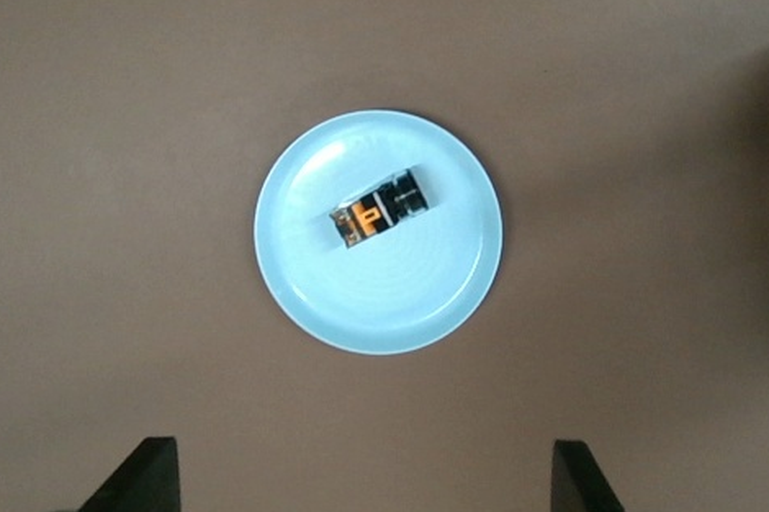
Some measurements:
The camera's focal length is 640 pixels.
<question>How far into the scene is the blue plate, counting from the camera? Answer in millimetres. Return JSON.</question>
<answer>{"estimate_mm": 491}</answer>
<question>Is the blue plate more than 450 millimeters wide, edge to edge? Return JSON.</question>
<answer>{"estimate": false}</answer>
